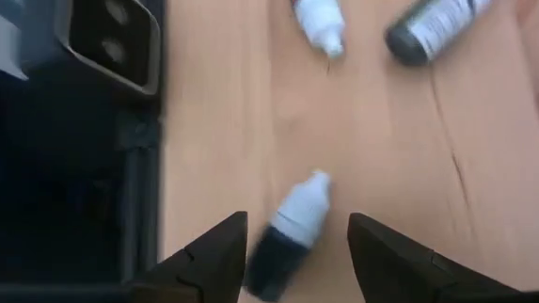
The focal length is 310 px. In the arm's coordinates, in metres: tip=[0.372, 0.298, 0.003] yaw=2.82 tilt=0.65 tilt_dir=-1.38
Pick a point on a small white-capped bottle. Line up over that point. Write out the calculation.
Small white-capped bottle: at (287, 235)
Where the gripper would land: (304, 222)
Offset right in the image ≈ -0.005 m
Offset up in the image ≈ -0.005 m
Image right, in the arm's axes = (cos(yaw), sin(yaw)) = (cos(2.82), sin(2.82)) = (-0.949, 0.316)
Image up, in the arm's axes = (-sin(yaw), cos(yaw)) = (-0.316, -0.949)
Move = offset right · image right + offset up · image up = -0.005 · (-0.949, 0.316) + (-0.005) · (-0.316, -0.949) = (0.006, 0.003) m
New position = tip + move = (0.372, 0.298) + (0.006, 0.003) = (0.378, 0.301) m
Length of the move = √(0.006² + 0.003²) = 0.007 m
Lined up before the move (within 0.02 m)? 0.007 < 0.02, so yes
